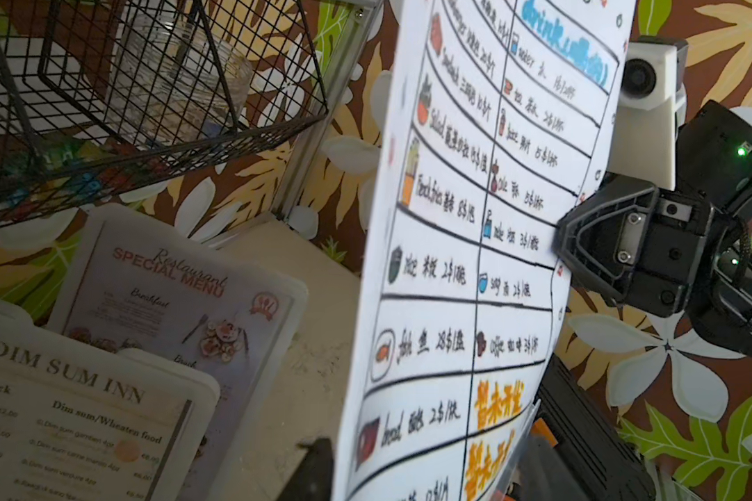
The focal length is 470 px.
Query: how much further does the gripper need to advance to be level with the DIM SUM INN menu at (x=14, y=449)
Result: Roughly 4 inches
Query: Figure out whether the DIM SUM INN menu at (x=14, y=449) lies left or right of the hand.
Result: Left
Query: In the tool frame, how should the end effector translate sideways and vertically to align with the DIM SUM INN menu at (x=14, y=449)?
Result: 9 inches left; 6 inches down
